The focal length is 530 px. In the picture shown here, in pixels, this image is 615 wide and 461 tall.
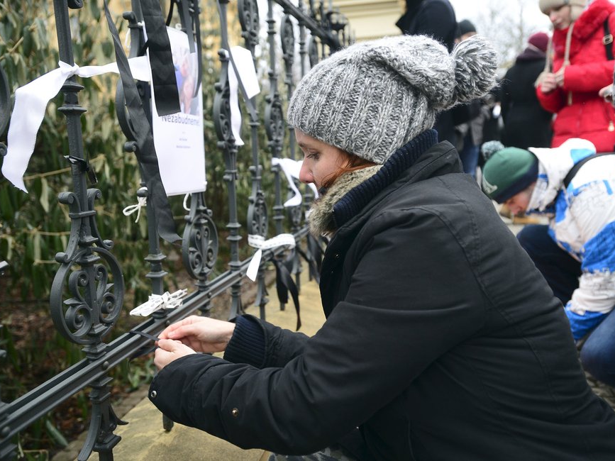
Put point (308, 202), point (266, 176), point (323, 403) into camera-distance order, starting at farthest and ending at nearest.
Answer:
point (266, 176), point (308, 202), point (323, 403)

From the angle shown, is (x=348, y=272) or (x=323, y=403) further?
(x=348, y=272)

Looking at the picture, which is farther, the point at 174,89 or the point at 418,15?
the point at 418,15

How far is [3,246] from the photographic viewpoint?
2.32 meters

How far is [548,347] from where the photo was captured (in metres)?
1.22

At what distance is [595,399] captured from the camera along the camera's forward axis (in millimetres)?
1309

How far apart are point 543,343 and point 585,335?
60.4 inches

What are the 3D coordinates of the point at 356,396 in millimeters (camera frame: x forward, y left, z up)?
(1131, -105, -355)

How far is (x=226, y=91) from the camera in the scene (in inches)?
84.0

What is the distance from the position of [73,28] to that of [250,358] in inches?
79.9

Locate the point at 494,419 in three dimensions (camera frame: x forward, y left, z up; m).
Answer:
(1.20, -0.43, -0.43)

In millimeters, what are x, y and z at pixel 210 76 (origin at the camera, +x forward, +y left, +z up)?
(4455, 814, 1287)

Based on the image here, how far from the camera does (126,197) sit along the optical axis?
2.87 m

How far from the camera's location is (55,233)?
7.81 feet

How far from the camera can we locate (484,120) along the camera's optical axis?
5.70 metres

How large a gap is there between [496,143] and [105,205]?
114 inches

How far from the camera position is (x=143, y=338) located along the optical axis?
1.71 metres

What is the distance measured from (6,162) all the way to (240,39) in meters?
4.81

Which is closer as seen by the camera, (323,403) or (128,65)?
(323,403)

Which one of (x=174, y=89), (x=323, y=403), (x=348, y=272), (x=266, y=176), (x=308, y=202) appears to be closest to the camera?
(x=323, y=403)

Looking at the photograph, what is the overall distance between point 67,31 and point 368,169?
2.69ft

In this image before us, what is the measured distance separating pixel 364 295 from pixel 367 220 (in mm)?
213

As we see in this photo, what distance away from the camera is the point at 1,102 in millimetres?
1120
